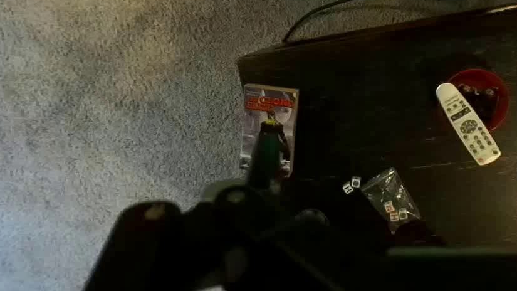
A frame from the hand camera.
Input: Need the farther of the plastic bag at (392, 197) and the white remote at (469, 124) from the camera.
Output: plastic bag
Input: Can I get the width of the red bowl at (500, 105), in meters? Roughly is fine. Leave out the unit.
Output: 0.07
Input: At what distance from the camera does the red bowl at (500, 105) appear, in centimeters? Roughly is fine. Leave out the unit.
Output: 79
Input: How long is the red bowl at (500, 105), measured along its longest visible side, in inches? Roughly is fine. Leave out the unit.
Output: 4
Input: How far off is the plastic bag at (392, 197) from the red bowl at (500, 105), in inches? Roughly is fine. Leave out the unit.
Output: 11
